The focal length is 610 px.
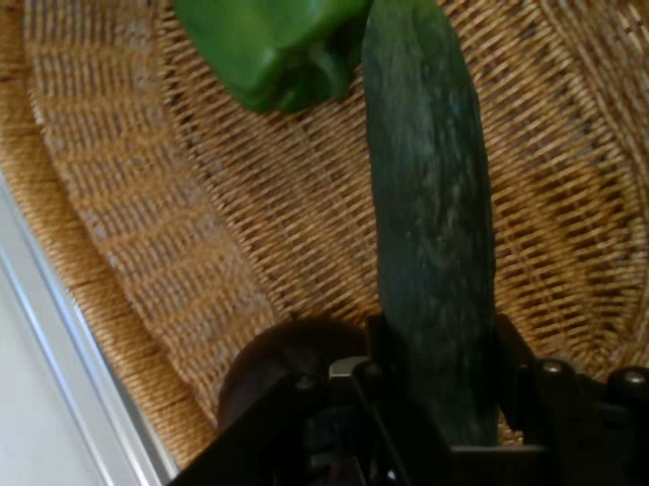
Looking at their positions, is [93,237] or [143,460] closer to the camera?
[93,237]

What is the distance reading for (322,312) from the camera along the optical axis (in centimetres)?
31.1

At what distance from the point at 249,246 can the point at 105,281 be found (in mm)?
72

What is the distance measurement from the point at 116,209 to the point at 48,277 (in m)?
0.116

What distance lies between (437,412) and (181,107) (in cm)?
22.0

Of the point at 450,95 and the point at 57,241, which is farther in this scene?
the point at 57,241

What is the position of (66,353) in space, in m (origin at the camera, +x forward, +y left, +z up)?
(0.398, 0.166, -0.072)

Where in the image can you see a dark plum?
[289, 366]

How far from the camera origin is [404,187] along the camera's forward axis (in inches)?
6.10

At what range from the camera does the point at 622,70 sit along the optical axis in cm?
23.6

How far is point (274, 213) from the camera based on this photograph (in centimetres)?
31.0

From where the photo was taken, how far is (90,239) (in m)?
0.299

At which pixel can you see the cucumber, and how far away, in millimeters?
(431,223), 153 millimeters

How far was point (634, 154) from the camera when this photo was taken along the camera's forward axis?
0.241m

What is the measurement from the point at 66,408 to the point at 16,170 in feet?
0.627

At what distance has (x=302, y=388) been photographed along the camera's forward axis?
0.133 m

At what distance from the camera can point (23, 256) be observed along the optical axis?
392 mm

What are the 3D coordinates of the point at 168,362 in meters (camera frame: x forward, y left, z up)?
(0.298, 0.075, -0.059)

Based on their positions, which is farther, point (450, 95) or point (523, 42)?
point (523, 42)
